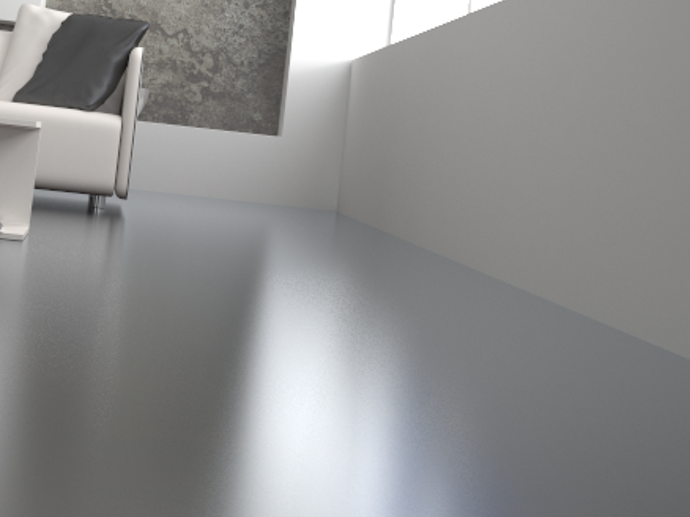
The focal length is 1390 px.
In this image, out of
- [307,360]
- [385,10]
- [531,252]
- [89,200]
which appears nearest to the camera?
[307,360]

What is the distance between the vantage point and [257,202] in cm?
791

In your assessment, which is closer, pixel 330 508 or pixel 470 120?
pixel 330 508

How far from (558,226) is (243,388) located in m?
1.98

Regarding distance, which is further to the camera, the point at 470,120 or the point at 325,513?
the point at 470,120

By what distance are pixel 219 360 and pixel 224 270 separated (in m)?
1.44

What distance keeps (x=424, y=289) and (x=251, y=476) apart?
227 cm

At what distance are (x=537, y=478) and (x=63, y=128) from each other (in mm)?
4154

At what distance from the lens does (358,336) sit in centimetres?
250

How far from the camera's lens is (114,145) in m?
5.44

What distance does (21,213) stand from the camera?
3.88m

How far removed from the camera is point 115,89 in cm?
557

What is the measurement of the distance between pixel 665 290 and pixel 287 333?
2.92 ft

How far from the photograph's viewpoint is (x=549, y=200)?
148 inches

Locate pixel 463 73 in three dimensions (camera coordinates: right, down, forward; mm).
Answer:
(423, -657, 4939)

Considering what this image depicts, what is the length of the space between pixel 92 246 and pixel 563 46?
4.50ft

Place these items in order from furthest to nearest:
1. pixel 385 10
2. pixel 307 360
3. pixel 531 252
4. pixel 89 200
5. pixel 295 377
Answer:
pixel 385 10
pixel 89 200
pixel 531 252
pixel 307 360
pixel 295 377

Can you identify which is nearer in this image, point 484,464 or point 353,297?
point 484,464

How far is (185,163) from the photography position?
7.84m

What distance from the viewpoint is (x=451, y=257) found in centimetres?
490

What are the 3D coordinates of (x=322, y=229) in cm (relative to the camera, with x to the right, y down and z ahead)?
(-10, -12, 588)

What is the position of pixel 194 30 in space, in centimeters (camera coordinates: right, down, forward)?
(-88, -133, 805)

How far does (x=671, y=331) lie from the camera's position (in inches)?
112
